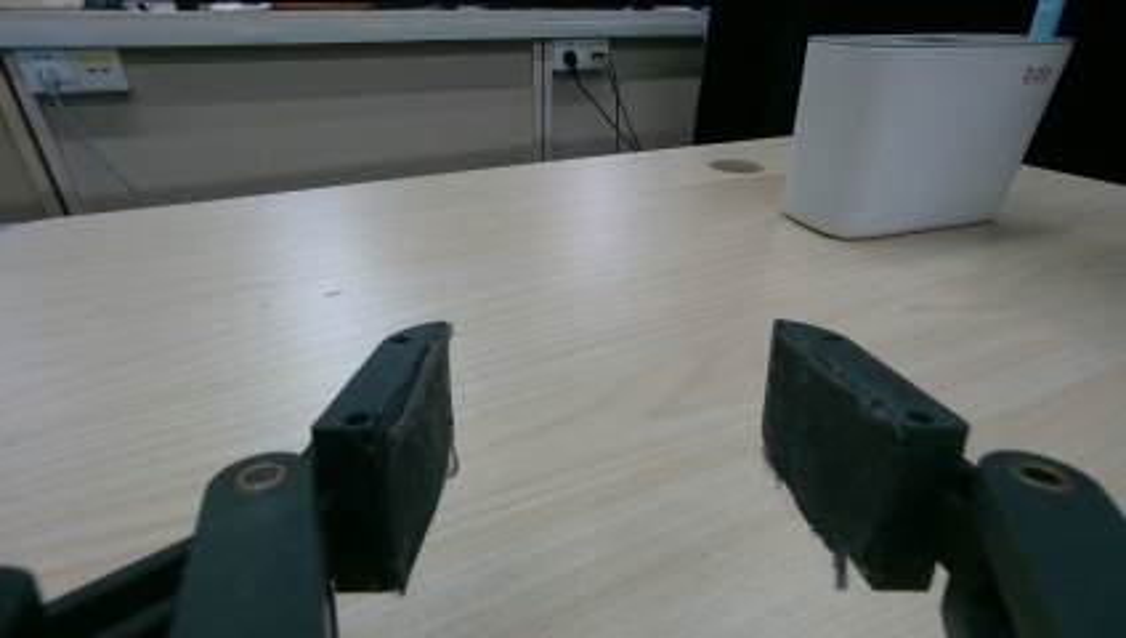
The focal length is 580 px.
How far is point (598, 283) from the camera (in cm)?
30.6
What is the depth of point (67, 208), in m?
1.269
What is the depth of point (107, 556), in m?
0.153
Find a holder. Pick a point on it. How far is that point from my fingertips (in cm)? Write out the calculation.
Where the fingertips would meet: pixel (611, 357), depth ≈ 11.4 cm
Holder: pixel (914, 136), depth ≈ 33.3 cm
Ahead = object depth - fingertip depth = 33.3 - 11.4 = 21.9 cm
Right of the fingertips ≈ 19.5 cm
Down from the fingertips ≈ -11.4 cm
Total distance = sqrt(ahead^2 + right^2 + down^2) = sqrt(21.9^2 + 19.5^2 + (-11.4)^2) = 31.5 cm
